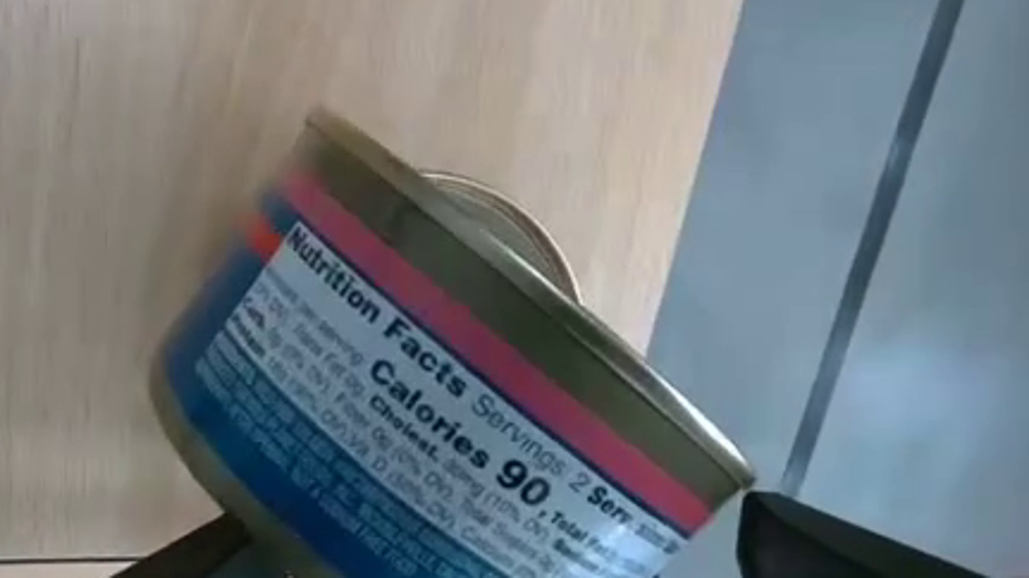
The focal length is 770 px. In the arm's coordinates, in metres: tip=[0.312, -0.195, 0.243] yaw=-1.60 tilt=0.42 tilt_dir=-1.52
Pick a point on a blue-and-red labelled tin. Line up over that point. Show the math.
Blue-and-red labelled tin: at (440, 438)
Spot straight below the gripper: (525, 523)
Offset right in the picture ≈ -0.017 m
Offset up in the picture ≈ 0.020 m
Picture right, in the arm's axes = (cos(yaw), sin(yaw)) = (cos(-1.60), sin(-1.60)) = (-0.029, -1.000)
Picture up, in the arm's axes = (-sin(yaw), cos(yaw)) = (1.000, -0.029)
Move = offset right · picture right + offset up · picture up = -0.017 · (-0.029, -1.000) + 0.020 · (1.000, -0.029) = (0.020, 0.016) m
Target = tip + move = (0.312, -0.195) + (0.020, 0.016) = (0.332, -0.179) m
Distance to move = √(0.020² + 0.016²) = 0.026 m
Lined up before the move (within 0.02 m)? 0.026 ≥ 0.02, so no
